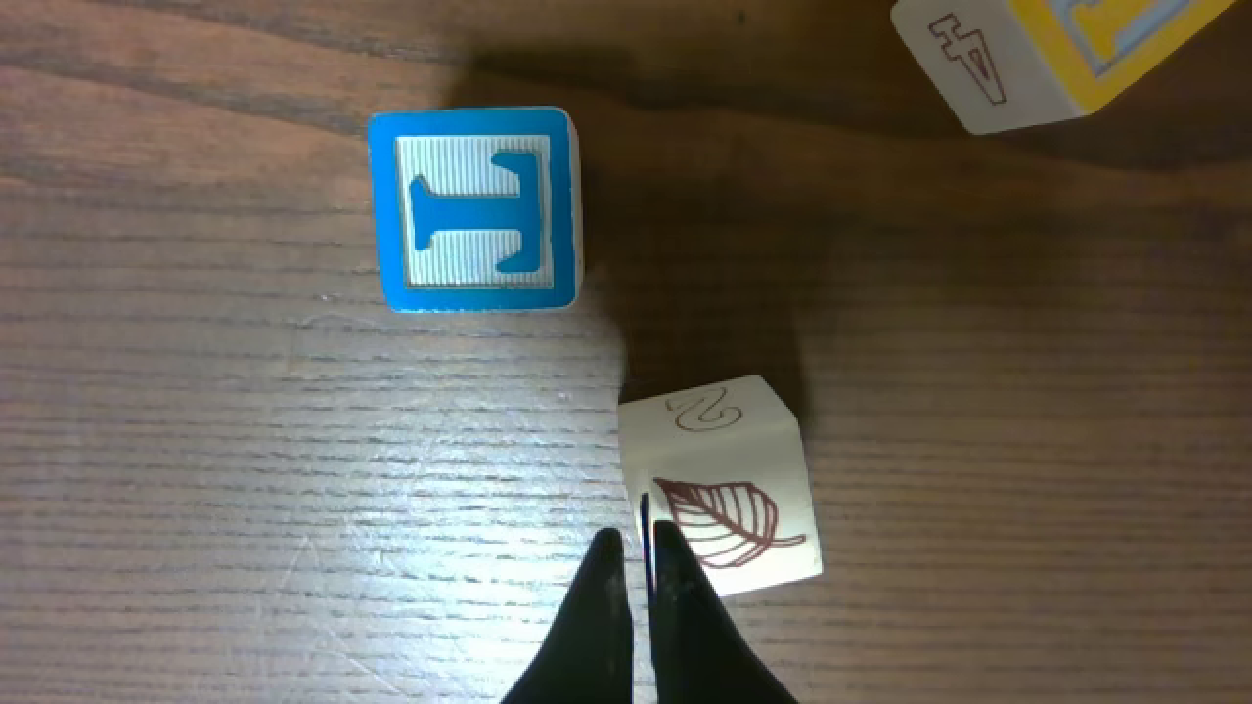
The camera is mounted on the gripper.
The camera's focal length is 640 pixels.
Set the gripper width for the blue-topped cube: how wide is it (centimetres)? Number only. 3.1
